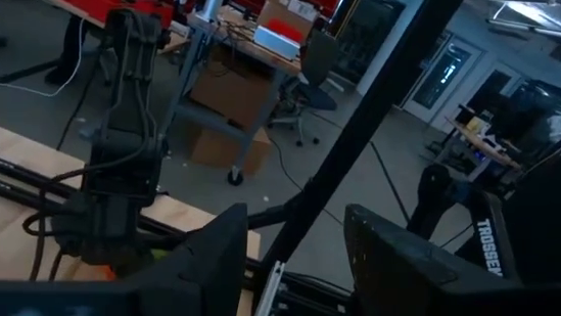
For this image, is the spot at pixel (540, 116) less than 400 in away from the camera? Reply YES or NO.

YES.

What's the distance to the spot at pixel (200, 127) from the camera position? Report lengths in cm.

I'd estimate 239.7 cm.

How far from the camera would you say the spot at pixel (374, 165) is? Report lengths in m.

The depth is 4.157 m.

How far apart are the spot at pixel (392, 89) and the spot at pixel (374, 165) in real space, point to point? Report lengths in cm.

Just about 380.3 cm.

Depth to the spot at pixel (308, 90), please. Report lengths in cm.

Roughly 347.6 cm.

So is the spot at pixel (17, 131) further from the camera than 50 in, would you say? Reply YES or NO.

YES.

